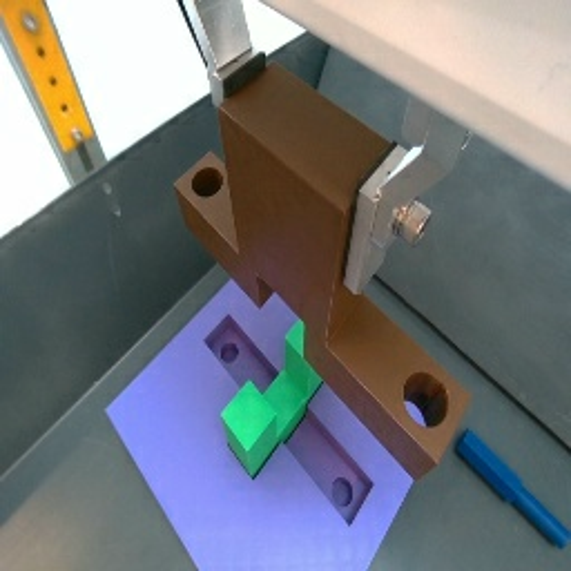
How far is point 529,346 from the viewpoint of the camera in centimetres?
36.3

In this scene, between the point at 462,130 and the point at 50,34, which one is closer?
the point at 462,130

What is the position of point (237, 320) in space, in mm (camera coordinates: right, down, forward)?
(-43, 27, 359)

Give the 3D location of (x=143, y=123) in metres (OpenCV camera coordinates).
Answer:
(-0.149, -0.134, 0.382)

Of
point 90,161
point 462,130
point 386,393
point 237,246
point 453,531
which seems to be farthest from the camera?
point 90,161

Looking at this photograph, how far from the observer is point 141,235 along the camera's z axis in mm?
372

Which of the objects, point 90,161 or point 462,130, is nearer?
point 462,130

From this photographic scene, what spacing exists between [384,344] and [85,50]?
1.091 feet

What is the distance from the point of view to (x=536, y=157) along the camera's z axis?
0.062 m

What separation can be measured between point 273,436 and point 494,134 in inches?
9.78

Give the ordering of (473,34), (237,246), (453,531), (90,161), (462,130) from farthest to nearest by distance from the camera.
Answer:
1. (90,161)
2. (453,531)
3. (237,246)
4. (462,130)
5. (473,34)

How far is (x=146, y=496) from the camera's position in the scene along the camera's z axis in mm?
331

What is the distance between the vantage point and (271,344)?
1.137 ft

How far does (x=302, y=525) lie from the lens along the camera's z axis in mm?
275

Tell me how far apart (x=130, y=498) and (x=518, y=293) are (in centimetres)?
42.4

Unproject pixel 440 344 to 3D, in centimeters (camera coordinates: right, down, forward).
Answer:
(19.0, 5.3, 40.8)

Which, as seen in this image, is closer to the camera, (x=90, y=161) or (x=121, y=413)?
(x=121, y=413)

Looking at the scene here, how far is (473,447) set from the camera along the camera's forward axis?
335 mm

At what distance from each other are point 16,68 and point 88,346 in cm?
20.1

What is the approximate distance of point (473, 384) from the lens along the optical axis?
0.387 meters

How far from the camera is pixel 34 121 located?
319mm

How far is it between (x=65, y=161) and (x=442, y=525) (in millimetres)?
450

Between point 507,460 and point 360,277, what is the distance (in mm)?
334
